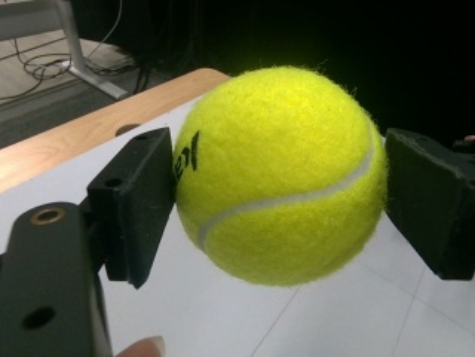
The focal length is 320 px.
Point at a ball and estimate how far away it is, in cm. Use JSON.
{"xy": [279, 174], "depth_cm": 8.3}
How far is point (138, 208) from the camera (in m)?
0.081
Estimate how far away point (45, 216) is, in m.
0.073
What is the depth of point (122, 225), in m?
0.077
